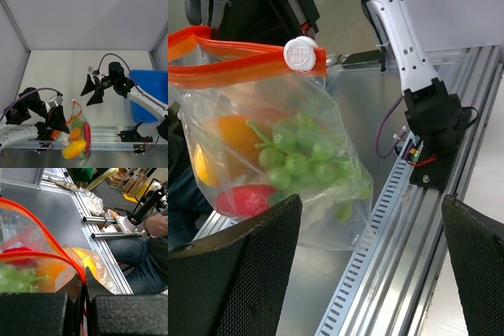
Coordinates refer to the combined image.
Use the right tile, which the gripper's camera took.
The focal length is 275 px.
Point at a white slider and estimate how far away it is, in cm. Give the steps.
Pixel: (300, 53)
Endpoints: (297, 70), (302, 35)
Apparent size = √((302 − 297)² + (70 − 35)²) = 35 px
True size ≈ 1.8 cm
Depth = focal length × true size / apparent size = 275 × 1.8 / 35 = 14.1 cm
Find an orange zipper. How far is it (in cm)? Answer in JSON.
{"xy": [230, 53], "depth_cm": 17.8}
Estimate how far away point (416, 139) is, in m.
0.579
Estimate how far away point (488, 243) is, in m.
0.088
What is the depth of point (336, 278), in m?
0.479
